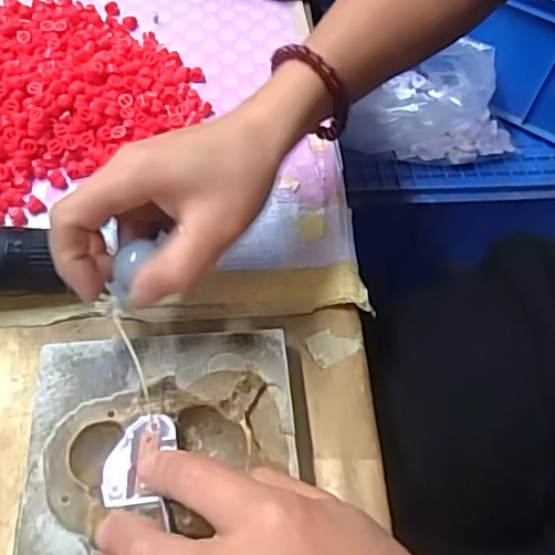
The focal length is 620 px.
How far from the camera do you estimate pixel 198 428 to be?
11.87 inches

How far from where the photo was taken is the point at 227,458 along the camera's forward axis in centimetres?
29.7

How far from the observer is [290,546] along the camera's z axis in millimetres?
223

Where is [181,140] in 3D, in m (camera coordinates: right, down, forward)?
(-0.043, -0.062, 0.269)

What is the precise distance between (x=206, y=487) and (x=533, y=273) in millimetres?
290

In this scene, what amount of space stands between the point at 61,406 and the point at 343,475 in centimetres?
13.3

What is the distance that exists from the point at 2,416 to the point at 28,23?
271mm

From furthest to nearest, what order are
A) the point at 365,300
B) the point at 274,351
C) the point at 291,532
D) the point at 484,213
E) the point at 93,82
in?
the point at 484,213 > the point at 93,82 > the point at 365,300 > the point at 274,351 > the point at 291,532

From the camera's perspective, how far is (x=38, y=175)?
1.219ft

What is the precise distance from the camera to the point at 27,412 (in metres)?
0.320

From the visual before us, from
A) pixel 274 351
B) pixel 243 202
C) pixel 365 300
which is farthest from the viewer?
pixel 365 300

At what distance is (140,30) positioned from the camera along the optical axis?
0.430m

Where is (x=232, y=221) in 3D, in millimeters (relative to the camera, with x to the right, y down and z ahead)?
(-20, -26, 266)

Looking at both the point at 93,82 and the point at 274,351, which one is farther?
the point at 93,82

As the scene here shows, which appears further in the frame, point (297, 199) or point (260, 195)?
point (297, 199)

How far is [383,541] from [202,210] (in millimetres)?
135

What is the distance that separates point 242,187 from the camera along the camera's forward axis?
10.50 inches

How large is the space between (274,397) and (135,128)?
0.184 m

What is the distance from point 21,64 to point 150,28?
0.101 m

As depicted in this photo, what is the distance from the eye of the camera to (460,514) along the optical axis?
0.421 m

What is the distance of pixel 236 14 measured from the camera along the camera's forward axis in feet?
1.446

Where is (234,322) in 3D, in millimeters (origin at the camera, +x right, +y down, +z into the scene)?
(-23, 20, 341)

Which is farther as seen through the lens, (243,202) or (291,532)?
(243,202)
